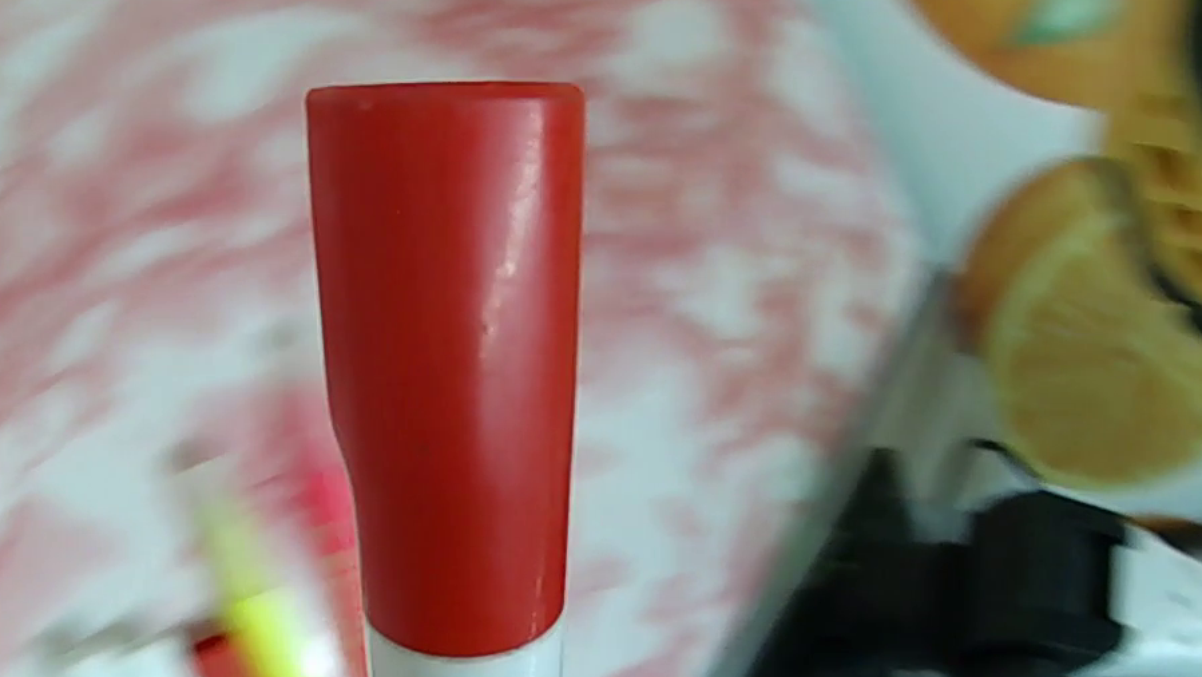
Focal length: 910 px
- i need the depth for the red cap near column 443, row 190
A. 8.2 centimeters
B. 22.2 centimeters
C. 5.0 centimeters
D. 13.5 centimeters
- C
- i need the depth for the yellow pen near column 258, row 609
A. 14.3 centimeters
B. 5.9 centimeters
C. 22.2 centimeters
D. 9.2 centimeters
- C
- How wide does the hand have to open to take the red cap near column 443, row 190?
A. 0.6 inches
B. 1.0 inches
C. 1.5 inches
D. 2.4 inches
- A
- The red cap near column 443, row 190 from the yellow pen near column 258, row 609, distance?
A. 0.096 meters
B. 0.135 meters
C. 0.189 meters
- C
